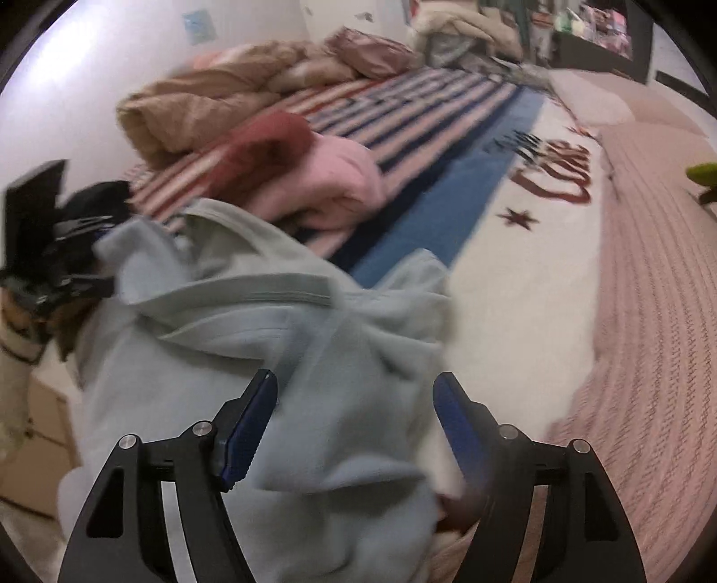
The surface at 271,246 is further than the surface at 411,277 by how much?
Looks like 0.072 m.
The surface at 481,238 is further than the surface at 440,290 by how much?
Looks like 0.057 m.
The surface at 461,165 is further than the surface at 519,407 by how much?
Looks like 0.158 m.
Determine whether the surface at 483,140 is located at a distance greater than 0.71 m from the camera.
No.
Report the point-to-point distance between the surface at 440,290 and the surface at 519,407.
Somewhere around 0.085 m.
